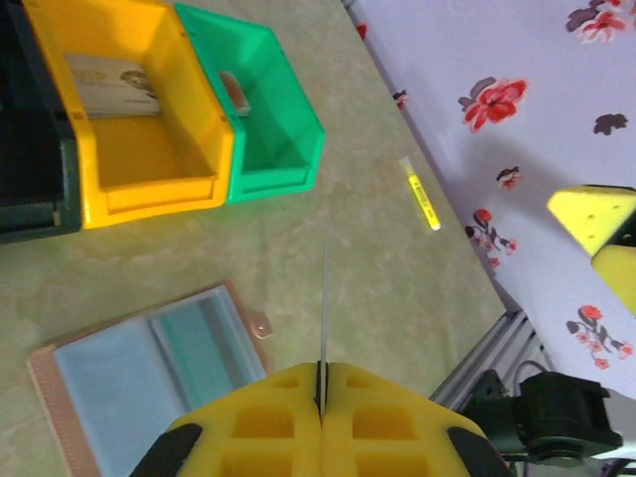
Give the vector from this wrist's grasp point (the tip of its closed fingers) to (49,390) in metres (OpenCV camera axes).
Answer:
(-0.171, 0.066, 0.148)

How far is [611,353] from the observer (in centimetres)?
66.6

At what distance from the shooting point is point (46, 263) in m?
0.274

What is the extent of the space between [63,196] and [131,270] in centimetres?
8.0

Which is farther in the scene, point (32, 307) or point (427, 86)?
point (427, 86)

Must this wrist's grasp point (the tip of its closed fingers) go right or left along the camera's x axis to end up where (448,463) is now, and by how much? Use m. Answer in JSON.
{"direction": "right", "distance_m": 0.016}

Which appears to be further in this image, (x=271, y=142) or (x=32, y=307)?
(x=271, y=142)

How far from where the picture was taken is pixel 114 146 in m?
0.337

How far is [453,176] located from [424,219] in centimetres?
18.6

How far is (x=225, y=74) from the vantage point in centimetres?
45.1

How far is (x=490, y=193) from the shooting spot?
738 millimetres

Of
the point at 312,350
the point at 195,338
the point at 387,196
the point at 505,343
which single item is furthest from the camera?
the point at 505,343

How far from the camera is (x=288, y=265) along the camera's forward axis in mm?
416

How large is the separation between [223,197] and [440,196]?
0.483 metres

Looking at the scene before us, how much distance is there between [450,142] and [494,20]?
217 mm

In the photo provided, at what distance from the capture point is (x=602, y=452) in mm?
381

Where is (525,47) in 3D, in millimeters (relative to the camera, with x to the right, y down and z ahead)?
(349, -322, 652)

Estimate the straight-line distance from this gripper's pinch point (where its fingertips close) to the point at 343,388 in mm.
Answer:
19

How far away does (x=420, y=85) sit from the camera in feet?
2.560

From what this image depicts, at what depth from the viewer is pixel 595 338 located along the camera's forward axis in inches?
26.65

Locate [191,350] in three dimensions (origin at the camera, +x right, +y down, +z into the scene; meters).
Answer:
(-0.099, 0.087, 0.303)

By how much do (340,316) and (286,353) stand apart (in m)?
0.087

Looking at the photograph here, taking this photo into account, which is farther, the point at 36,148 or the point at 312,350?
the point at 312,350

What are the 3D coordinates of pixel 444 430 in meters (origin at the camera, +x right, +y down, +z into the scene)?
(0.019, 0.030, 0.059)

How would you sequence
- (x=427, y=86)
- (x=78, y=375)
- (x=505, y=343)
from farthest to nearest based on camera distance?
(x=427, y=86) → (x=505, y=343) → (x=78, y=375)

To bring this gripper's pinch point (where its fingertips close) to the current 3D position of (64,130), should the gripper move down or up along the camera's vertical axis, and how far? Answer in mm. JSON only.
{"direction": "up", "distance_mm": 96}

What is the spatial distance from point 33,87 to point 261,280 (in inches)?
9.19
